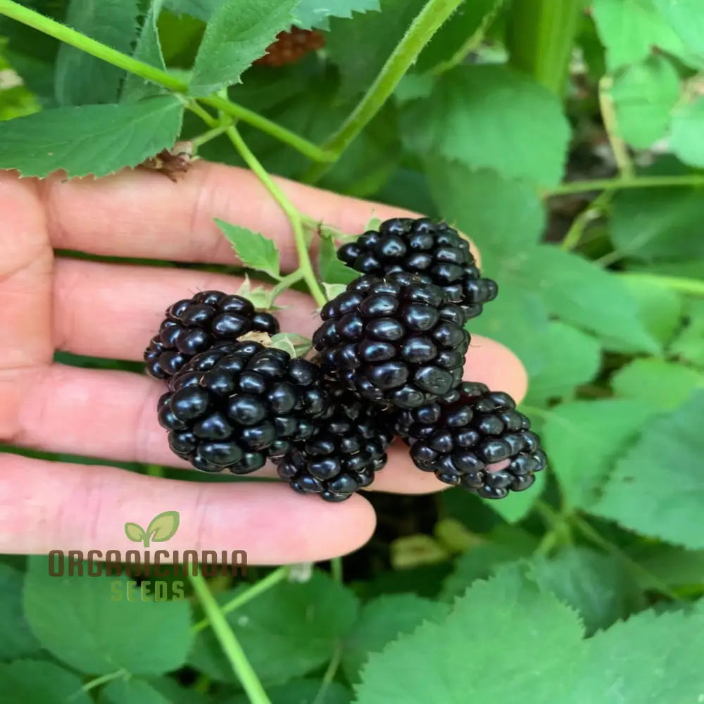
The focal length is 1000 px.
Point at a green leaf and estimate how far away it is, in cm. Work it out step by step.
Position in the image: (104, 624)
Opposite edges: (24, 597), (187, 650)
Apparent size = √((187 - 24)² + (650 - 597)²) = 171 px
Real size ≈ 3.4 cm
Depth = focal length × real size / apparent size = 1000 × 3.4 / 171 = 19.9 cm
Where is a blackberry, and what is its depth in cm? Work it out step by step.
Position in the image: (241, 407)
Opposite edges: (162, 426), (322, 386)
Apparent size = √((322 - 162)² + (426 - 386)²) = 165 px
Real size ≈ 2.7 cm
Depth = focal length × real size / apparent size = 1000 × 2.7 / 165 = 16.4 cm
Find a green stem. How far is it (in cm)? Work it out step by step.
Position in the image: (288, 212)
Opposite edges: (232, 125), (327, 301)
Apparent size = √((327 - 232)² + (301 - 125)²) = 200 px
Real size ≈ 3.9 cm
Depth = focal length × real size / apparent size = 1000 × 3.9 / 200 = 19.5 cm
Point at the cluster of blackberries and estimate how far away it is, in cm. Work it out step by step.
Position in the image: (348, 376)
Opposite edges: (153, 376), (503, 393)
Apparent size = √((503 - 153)² + (393 - 376)²) = 350 px
Real size ≈ 6.0 cm
Depth = focal length × real size / apparent size = 1000 × 6.0 / 350 = 17.1 cm
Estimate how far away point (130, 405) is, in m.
0.209
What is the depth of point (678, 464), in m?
0.216
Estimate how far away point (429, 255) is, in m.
0.180
